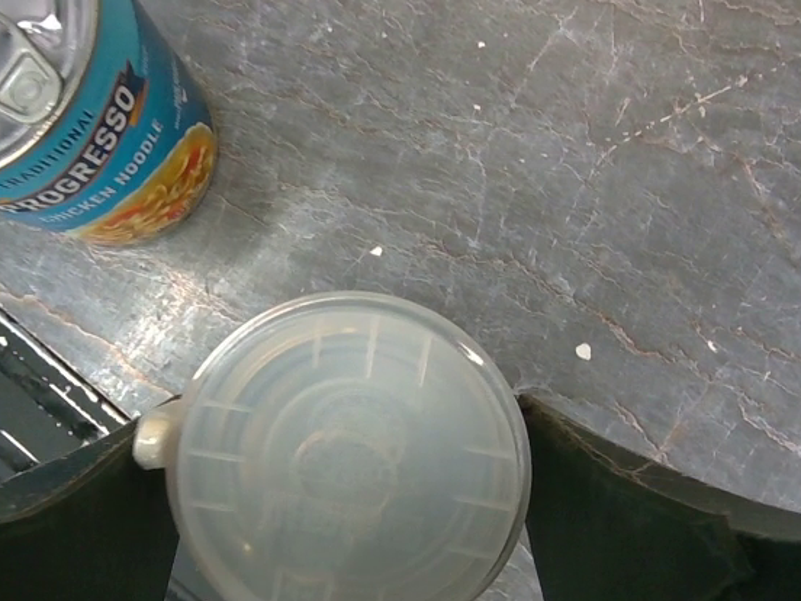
Q1. If the robot visits the tall can at (54, 115) first and then the translucent-lidded can at (344, 450), which way does it travel between them, left or right?
A1. right

Q2. Which way, right or left, should the view swing so the shot moves off the tall can at (54, 115) and onto the translucent-lidded can at (344, 450)?
A2. right

